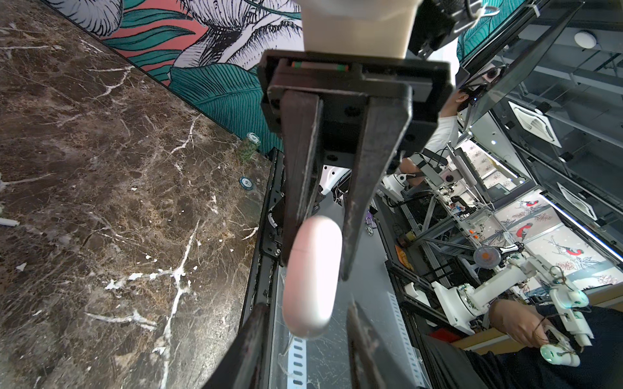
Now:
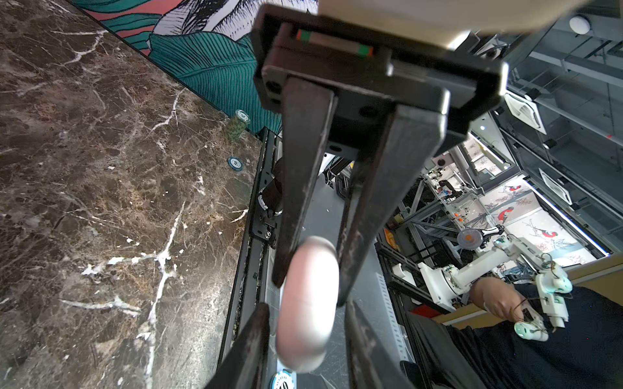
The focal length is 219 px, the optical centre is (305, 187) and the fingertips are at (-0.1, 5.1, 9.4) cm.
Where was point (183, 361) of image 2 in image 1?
[195, 377]
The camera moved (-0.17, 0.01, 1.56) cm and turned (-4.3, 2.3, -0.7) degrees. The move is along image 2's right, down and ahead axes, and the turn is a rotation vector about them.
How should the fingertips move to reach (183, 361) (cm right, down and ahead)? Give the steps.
In image 1: (195, 377)
Lens distortion: small
Corrected for the turn = (195, 377) rotated by (4.3, -2.3, 0.7) degrees = (189, 352)
Disparity in y = 352 - 361 = -9 px, too small to triangulate
Depth by eye ~ 26.4 cm
Right of the camera ~ -14.6 cm
Down from the camera ~ 19.6 cm
From the fingertips = (right, down, depth) - fingertips = (-14.6, 19.6, 26.4) - (-0.1, 5.1, 9.4) = (-14.5, 14.5, 17.0) cm
If I closed now, would that point be between the fingertips? no
